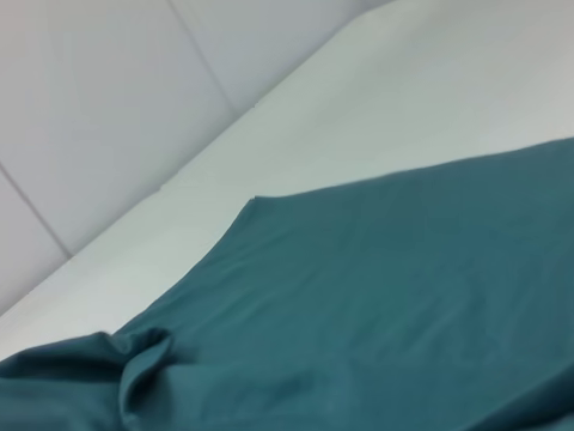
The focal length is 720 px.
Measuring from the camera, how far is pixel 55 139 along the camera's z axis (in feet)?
3.349

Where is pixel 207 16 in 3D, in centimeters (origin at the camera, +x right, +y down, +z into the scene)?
(-13.0, -32.4, 119.6)

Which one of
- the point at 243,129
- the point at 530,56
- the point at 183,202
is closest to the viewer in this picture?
the point at 530,56

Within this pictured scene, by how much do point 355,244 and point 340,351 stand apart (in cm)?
13.6

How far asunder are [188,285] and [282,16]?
769 mm

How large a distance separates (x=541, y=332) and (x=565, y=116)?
0.880 feet

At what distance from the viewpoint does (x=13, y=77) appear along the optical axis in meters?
0.987

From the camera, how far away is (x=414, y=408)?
36.7 cm

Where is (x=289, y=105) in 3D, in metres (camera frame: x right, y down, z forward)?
(0.004, -0.165, 1.100)

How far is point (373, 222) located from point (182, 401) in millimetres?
211

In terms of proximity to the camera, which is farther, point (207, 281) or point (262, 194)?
point (262, 194)

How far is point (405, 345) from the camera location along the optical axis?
16.39 inches

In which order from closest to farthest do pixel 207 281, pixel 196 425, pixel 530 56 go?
pixel 196 425 → pixel 207 281 → pixel 530 56

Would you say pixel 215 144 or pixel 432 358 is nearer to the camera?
pixel 432 358

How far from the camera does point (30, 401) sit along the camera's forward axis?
0.480 m

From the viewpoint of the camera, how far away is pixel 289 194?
759mm

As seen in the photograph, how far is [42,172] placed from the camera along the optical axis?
100.7cm

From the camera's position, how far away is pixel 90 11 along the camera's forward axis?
106.2 cm

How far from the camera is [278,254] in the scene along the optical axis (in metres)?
0.624

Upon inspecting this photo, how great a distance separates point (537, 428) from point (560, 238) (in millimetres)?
138

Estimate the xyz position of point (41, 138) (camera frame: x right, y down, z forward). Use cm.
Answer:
(-34.2, -10.7, 100.8)

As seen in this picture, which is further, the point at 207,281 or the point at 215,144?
the point at 215,144

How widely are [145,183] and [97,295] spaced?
0.325 meters
